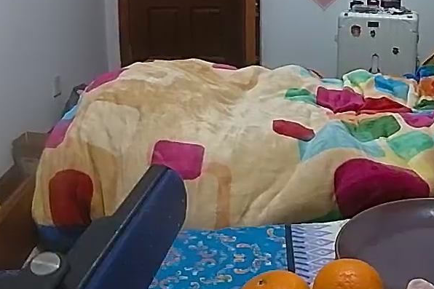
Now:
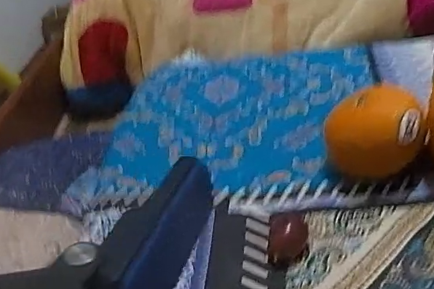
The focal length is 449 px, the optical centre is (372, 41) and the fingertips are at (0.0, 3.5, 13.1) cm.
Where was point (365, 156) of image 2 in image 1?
out of view
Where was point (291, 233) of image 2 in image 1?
out of view
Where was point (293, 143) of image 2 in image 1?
out of view
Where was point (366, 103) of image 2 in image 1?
[267, 282]
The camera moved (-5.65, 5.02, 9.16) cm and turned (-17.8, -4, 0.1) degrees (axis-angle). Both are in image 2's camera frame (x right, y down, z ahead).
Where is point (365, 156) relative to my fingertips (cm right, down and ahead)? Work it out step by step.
Same point in image 1: out of view, so can't triangulate
Estimated depth ~ 24.4 cm
Right of the camera ~ -0.4 cm
Down from the camera ~ 6.4 cm
From the fingertips = (right, down, depth) - fingertips = (-0.4, 6.4, 24.4) - (0.0, 3.5, 13.1) = (-0.4, 2.9, 11.3) cm
Between the fingers? no
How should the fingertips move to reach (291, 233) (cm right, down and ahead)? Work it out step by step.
Same point in image 1: out of view, so can't triangulate
Estimated depth ~ 21.0 cm
Right of the camera ~ -4.1 cm
Down from the camera ~ 9.8 cm
From the fingertips = (right, down, depth) - fingertips = (-4.1, 9.8, 21.0) - (0.0, 3.5, 13.1) = (-4.1, 6.3, 7.9) cm
Between the fingers? no
